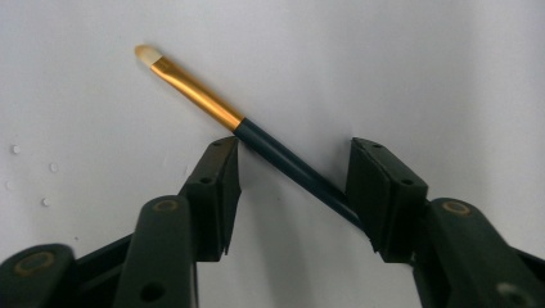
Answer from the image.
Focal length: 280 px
Which is further off, the thin brush @ <193, 90> or point <420, 217>?
the thin brush @ <193, 90>
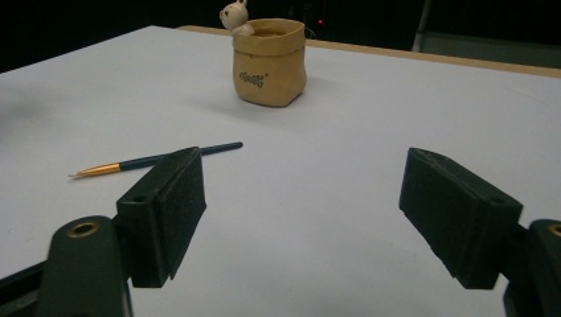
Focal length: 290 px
Which is further off, point <240, 202> or the pot @ <267, 61>?
the pot @ <267, 61>
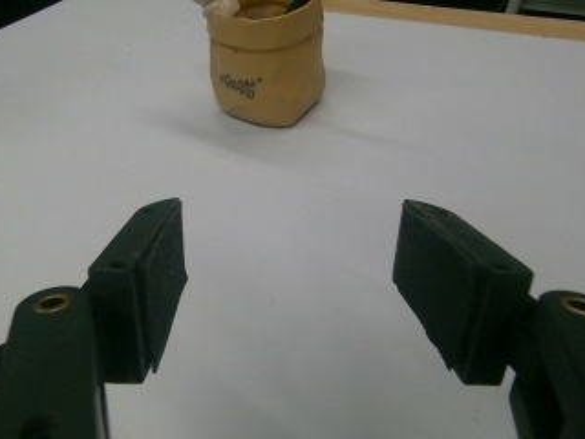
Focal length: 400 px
Which is further off, the pot @ <267, 63> or point <328, 297>?
the pot @ <267, 63>
